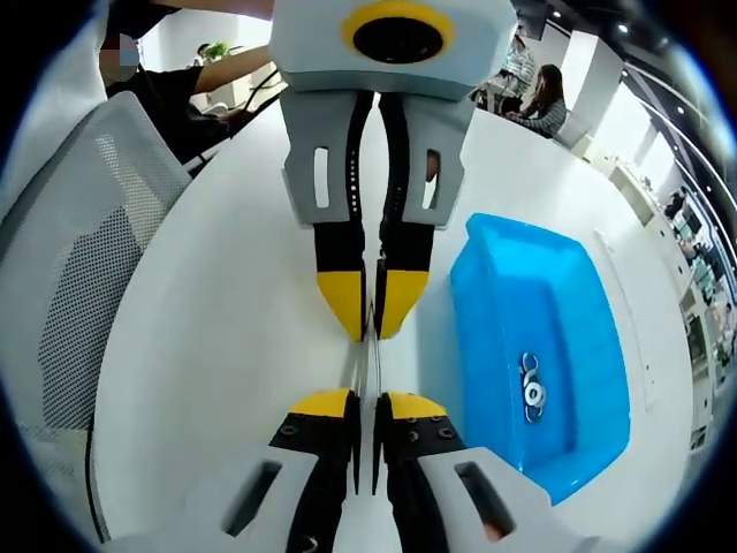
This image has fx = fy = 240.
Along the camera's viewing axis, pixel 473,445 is 0.100 metres out.
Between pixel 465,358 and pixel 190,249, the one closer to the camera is pixel 465,358.
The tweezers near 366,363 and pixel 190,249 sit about 0.161 metres from each other.
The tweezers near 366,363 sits 0.131 metres from the camera.
